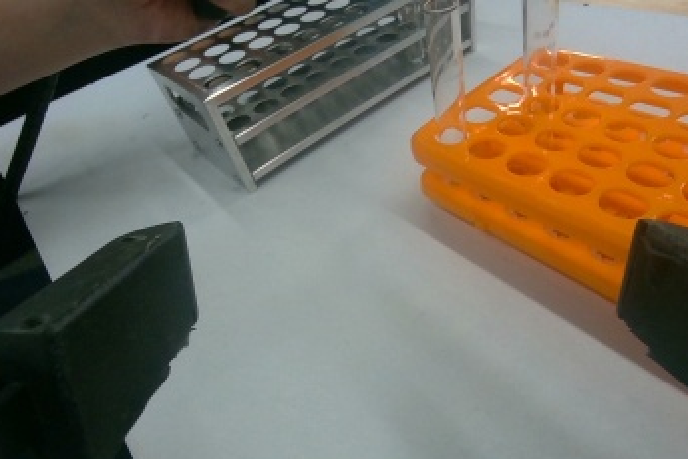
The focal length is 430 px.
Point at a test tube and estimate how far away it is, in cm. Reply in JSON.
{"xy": [450, 114], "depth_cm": 21.0}
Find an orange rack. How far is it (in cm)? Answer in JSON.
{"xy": [661, 144], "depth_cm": 19.3}
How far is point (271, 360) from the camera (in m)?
0.209
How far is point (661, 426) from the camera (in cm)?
15.7
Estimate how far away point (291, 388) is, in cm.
19.7
